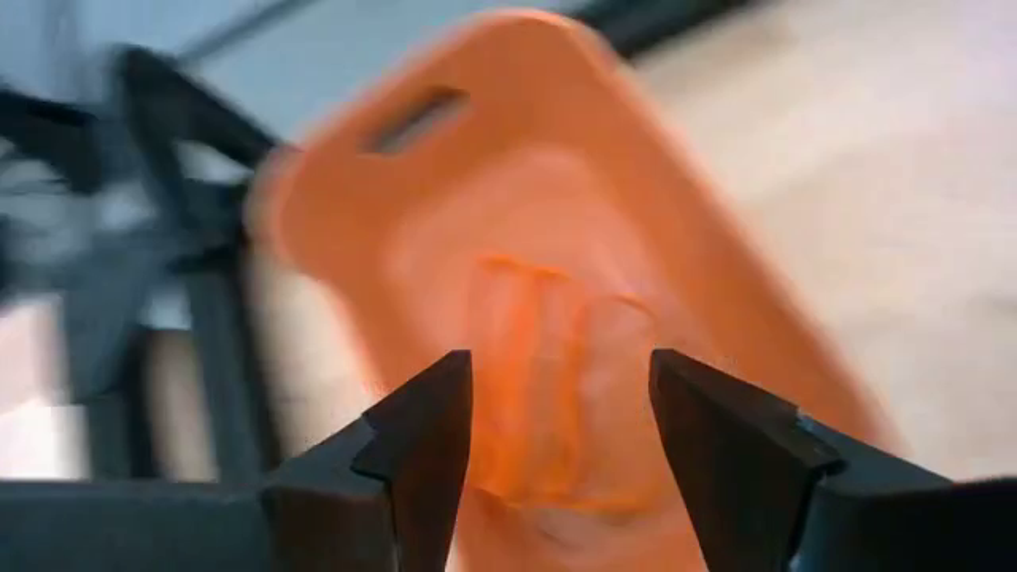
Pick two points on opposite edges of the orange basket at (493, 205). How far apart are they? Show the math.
Real span ≈ 14.9 cm
Edges: (378, 88), (679, 499)
Span in pixels = sqrt((679 - 378)^2 + (499 - 88)^2) = 509 px
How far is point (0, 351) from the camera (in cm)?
23.5
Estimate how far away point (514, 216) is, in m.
0.18
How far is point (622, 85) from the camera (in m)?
0.12
